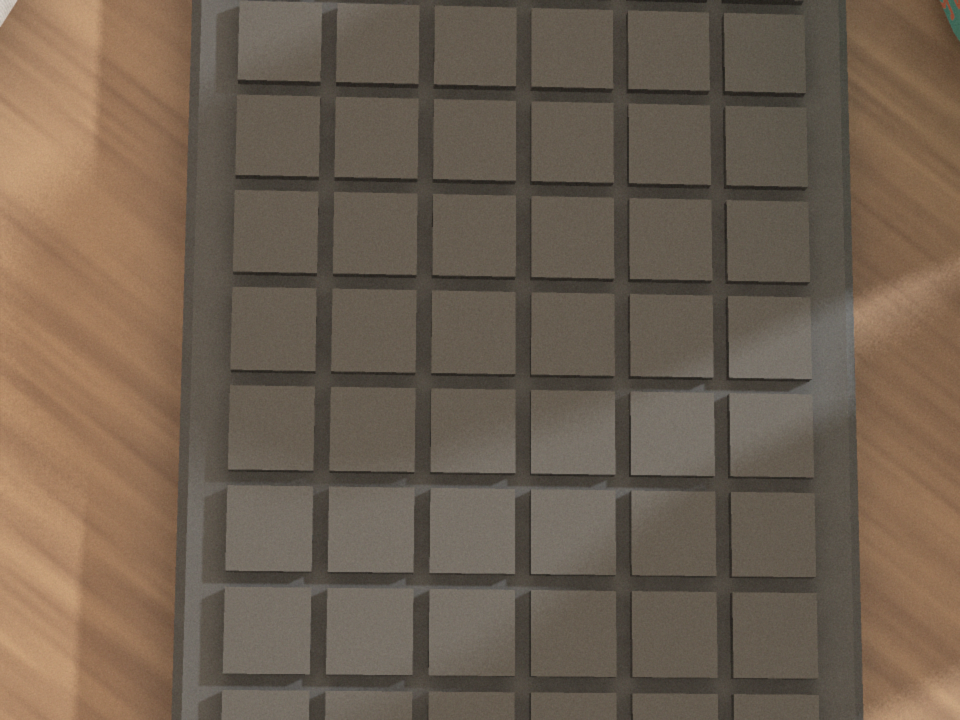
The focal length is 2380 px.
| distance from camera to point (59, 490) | 0.460 m |
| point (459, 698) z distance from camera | 0.441 m |
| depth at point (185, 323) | 0.455 m |
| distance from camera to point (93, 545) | 0.459 m |
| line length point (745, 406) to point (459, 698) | 0.078 m |
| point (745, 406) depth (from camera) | 0.454 m |
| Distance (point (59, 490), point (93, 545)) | 0.013 m |
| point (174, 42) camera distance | 0.478 m |
